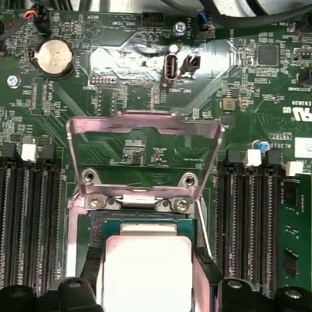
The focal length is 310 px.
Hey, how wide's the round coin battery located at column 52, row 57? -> 0.022 metres
